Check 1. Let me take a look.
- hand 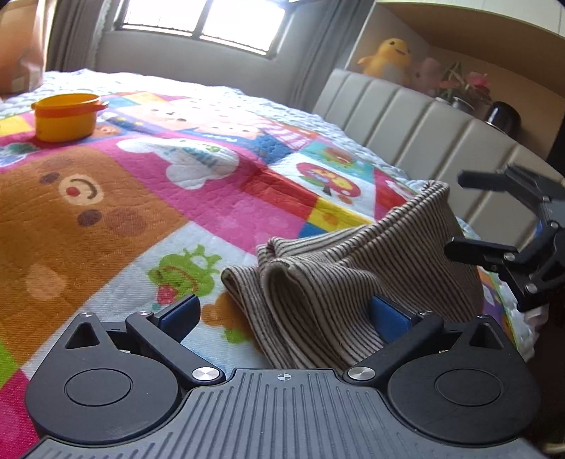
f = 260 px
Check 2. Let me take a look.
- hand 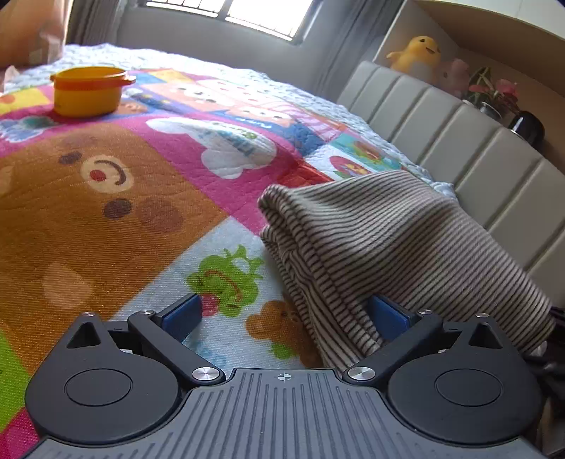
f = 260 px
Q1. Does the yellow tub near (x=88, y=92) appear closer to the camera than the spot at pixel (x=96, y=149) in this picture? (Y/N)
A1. N

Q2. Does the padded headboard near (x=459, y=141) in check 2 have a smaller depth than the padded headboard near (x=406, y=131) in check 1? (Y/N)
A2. Y

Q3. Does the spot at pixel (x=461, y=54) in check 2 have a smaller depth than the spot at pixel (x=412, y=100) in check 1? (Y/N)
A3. N

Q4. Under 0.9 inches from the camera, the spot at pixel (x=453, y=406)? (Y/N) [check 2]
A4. N

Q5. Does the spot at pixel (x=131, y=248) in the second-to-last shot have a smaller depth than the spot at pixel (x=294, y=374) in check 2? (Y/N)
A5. N

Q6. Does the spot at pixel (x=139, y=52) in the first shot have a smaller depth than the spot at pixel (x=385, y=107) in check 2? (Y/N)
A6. N

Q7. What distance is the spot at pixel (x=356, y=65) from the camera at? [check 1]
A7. 50.4 inches

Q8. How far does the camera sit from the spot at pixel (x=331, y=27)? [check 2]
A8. 65.3 inches

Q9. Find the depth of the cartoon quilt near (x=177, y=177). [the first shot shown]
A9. 11.0 inches

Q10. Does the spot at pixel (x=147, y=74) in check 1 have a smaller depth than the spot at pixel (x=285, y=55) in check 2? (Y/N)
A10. Y

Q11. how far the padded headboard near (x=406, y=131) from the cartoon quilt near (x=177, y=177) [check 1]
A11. 35.4 inches

